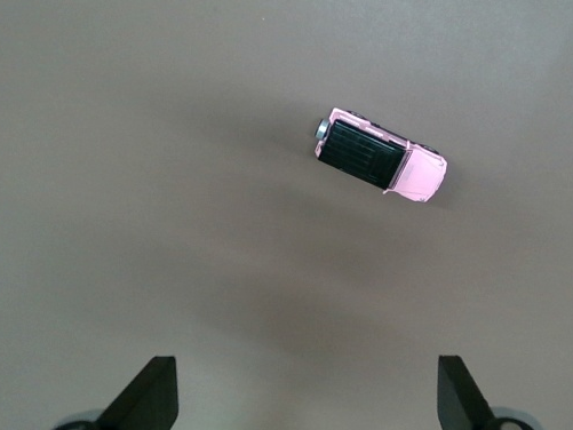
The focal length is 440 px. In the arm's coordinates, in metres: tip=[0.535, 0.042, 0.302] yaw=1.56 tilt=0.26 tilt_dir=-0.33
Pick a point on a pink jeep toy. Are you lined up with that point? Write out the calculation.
Pink jeep toy: pixel (353, 145)
Where the gripper would land: (347, 172)
Gap right in the picture ≈ 0.006 m
Gap up in the picture ≈ 0.026 m
Picture right, in the arm's axes = (cos(yaw), sin(yaw)) = (cos(1.56), sin(1.56)) = (0.011, 1.000)
Picture up, in the arm's axes = (-sin(yaw), cos(yaw)) = (-1.000, 0.011)
Move = gap right · picture right + gap up · picture up = 0.006 · (0.011, 1.000) + 0.026 · (-1.000, 0.011) = (-0.026, 0.006) m
New position = tip + move = (0.535, 0.042) + (-0.026, 0.006) = (0.509, 0.048) m
Length of the move = √((-0.026)² + 0.006²) = 0.027 m
Lined up (within 0.02 m)? 0.027 ≥ 0.02, so no
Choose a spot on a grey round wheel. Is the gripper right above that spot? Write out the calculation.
Grey round wheel: pixel (324, 124)
Where the gripper would land: (347, 172)
Gap right in the picture ≈ -0.022 m
Gap up in the picture ≈ 0.042 m
Picture right, in the arm's axes = (cos(yaw), sin(yaw)) = (cos(1.56), sin(1.56)) = (0.011, 1.000)
Picture up, in the arm's axes = (-sin(yaw), cos(yaw)) = (-1.000, 0.011)
Move = gap right · picture right + gap up · picture up = -0.022 · (0.011, 1.000) + 0.042 · (-1.000, 0.011) = (-0.042, -0.022) m
New position = tip + move = (0.535, 0.042) + (-0.042, -0.022) = (0.493, 0.020) m
Length of the move = √((-0.042)² + (-0.022)²) = 0.047 m
Lined up (within 0.02 m)? 0.047 ≥ 0.02, so no
